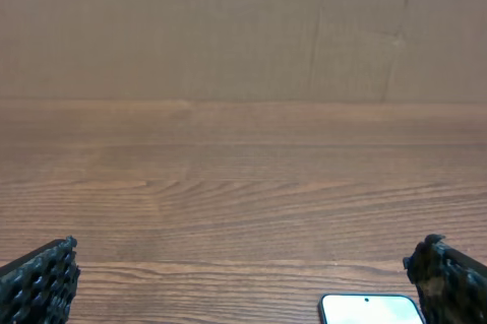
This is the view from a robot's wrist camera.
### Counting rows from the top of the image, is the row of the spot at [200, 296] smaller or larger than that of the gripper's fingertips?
The row number is larger for the spot at [200, 296].

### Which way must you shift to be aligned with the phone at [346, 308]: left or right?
Right, no doubt.

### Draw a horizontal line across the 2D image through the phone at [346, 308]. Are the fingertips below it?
No.

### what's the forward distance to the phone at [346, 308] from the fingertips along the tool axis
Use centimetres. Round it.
Approx. 10 cm.

